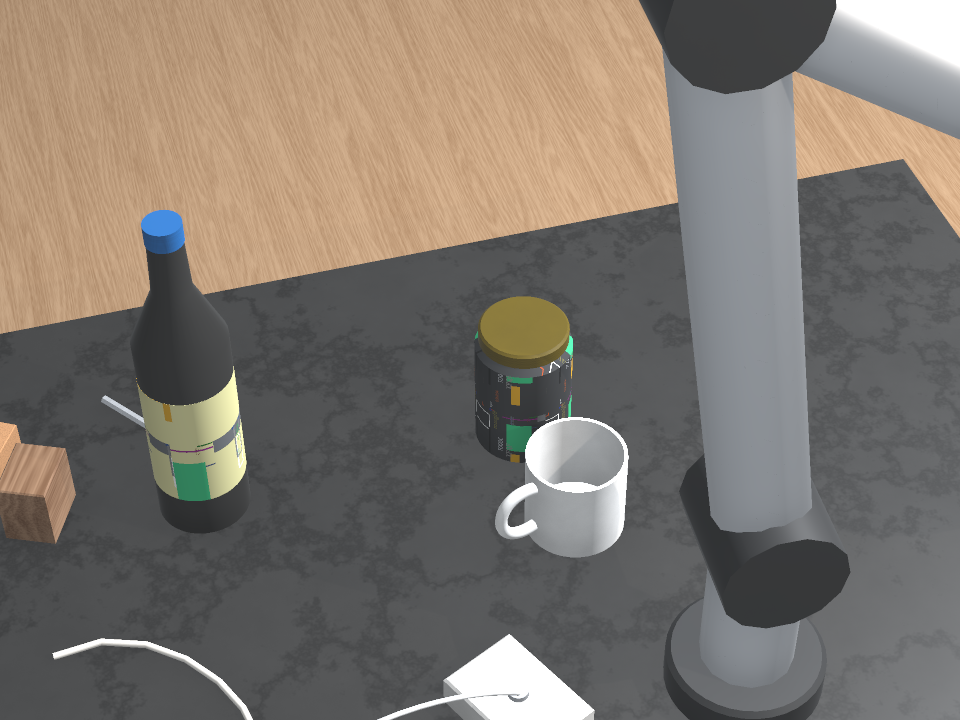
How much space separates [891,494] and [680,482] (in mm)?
176

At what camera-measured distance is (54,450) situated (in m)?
1.599

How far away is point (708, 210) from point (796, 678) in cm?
47.5

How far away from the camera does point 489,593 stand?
1.564m

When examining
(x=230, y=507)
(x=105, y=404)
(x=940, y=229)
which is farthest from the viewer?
(x=940, y=229)

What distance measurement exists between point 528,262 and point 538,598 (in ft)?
1.328

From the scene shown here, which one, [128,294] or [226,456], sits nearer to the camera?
[226,456]

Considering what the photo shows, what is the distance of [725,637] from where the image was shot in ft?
4.674

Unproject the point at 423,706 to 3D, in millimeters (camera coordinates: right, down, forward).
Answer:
(-34, 210, 1187)

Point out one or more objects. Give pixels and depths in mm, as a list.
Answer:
- bottle [187,390]: 1497 mm
- block [36,493]: 1565 mm

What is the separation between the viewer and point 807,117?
3.290 m

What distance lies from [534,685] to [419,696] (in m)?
0.093

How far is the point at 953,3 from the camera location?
3.456 ft

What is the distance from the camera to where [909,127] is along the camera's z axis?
3.269 metres

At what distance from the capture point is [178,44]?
3.456 m

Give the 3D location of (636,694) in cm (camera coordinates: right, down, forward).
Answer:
(11.9, 25.5, 149.2)

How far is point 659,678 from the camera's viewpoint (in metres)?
1.503

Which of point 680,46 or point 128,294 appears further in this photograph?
point 128,294
